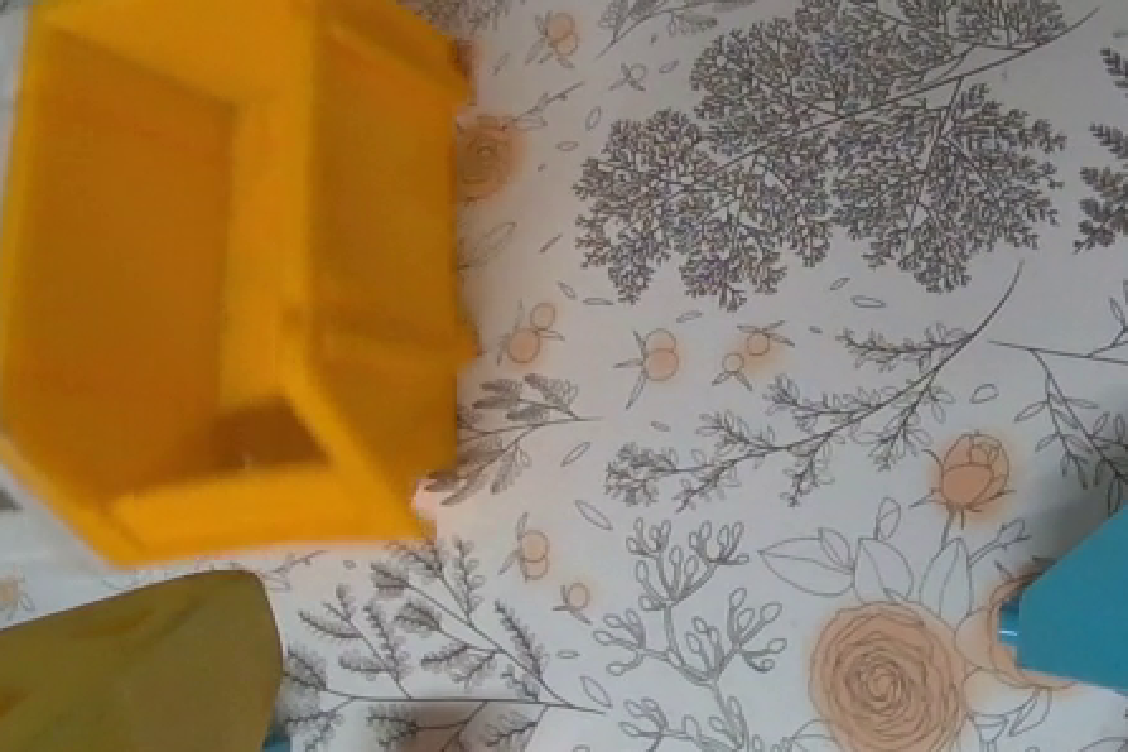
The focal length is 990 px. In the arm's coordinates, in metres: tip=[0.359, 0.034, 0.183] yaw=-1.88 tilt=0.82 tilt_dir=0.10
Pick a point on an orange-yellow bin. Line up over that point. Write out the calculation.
Orange-yellow bin: pixel (230, 339)
Going straight down, the gripper lands at: (985, 563)
Offset right in the picture ~ -0.238 m
Offset up in the picture ~ 0.073 m
Picture right, in the arm's axes = (cos(yaw), sin(yaw)) = (cos(-1.88), sin(-1.88)) = (-0.304, -0.953)
Picture up, in the arm's axes = (-sin(yaw), cos(yaw)) = (0.953, -0.304)
Move = offset right * picture right + offset up * picture up = -0.238 * (-0.304, -0.953) + 0.073 * (0.953, -0.304) = (0.142, 0.205) m
Goal = tip + move = (0.359, 0.034) + (0.142, 0.205) = (0.501, 0.239) m
Length of the move = sqrt(0.142**2 + 0.205**2) = 0.249 m
Lined up before the move (within 0.02 m)? 0.249 >= 0.02, so no
